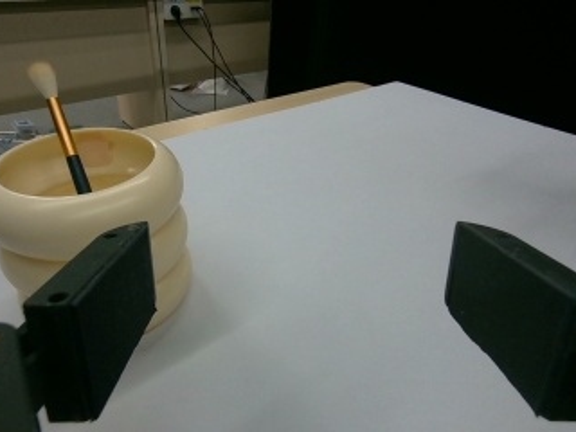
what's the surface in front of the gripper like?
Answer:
a plain white tabletop or sheet
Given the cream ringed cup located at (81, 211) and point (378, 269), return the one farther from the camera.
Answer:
point (378, 269)
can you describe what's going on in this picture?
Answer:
a cream, ringed cup sits on the left of a table with a makeup-style brush standing in it. two dark gripper fingers reach in from the left and right edges, with nothing between them. behind the table there's a wall outlet with some cables and a large black area.
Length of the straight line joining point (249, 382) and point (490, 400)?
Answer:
Approximately 129mm.
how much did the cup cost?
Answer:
can't tell from the photo
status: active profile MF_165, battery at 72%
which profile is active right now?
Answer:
the active profile is MF_165.
